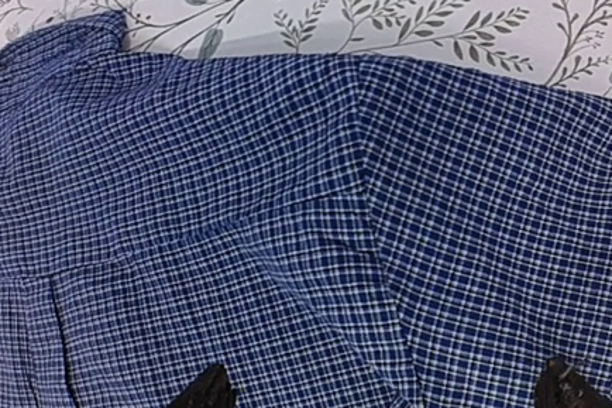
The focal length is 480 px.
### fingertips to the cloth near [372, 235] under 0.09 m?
no

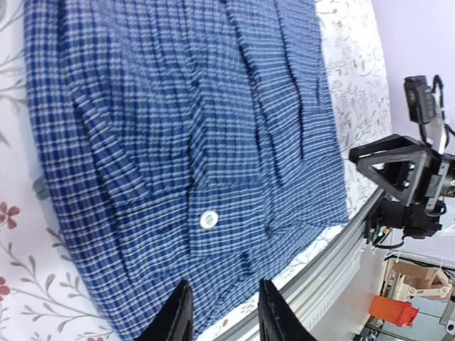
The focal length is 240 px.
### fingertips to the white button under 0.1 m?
yes

